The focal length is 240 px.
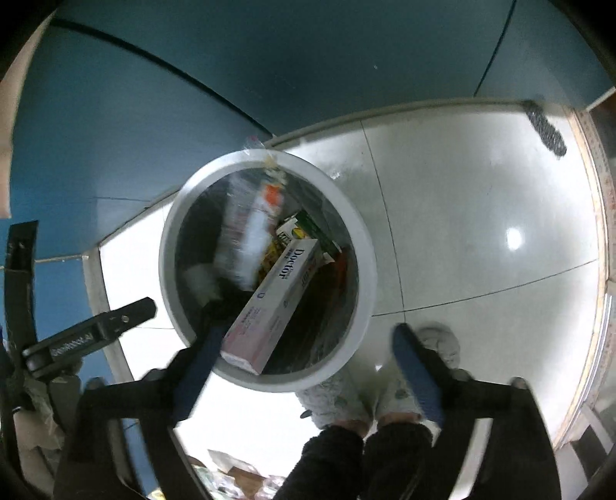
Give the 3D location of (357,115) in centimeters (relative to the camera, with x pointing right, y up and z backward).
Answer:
(8.2, 23.9, -33.1)

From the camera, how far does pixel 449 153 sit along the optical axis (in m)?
0.297

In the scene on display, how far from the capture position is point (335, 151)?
0.358 meters

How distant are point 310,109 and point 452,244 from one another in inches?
11.42

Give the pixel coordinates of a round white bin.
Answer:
[169,246]

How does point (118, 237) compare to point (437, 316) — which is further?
point (118, 237)

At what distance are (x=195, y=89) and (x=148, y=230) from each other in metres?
0.486

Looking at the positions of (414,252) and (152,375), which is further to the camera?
(414,252)

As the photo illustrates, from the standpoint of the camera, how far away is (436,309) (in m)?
0.337

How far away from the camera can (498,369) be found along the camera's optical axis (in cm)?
29.9

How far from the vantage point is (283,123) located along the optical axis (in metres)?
0.317

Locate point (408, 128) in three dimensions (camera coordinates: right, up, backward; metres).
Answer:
(0.163, 0.213, -0.312)

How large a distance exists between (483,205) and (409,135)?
162mm

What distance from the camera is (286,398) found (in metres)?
0.450

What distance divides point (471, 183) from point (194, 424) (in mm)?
972

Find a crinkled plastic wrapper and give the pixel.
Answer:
(250, 231)

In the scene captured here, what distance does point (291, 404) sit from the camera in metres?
0.446

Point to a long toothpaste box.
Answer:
[273,300]

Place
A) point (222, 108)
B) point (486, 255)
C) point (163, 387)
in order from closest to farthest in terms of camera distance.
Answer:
point (163, 387), point (222, 108), point (486, 255)

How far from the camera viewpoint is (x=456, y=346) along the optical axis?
32.4cm
